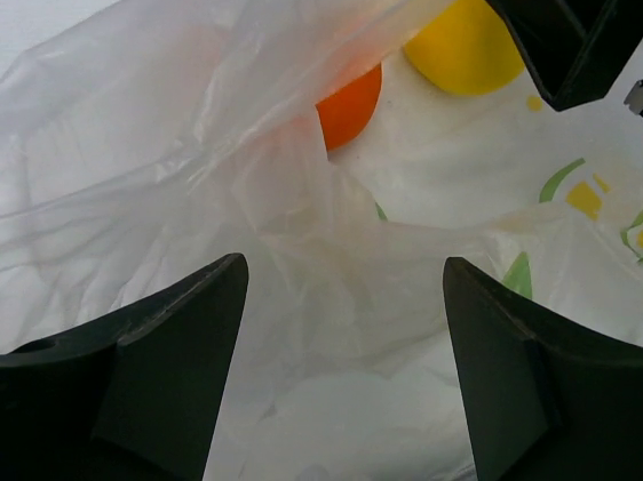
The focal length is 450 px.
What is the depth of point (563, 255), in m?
0.280
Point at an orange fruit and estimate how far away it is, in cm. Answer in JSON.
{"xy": [347, 110], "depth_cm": 24.6}
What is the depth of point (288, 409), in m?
0.222
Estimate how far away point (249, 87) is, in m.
0.242
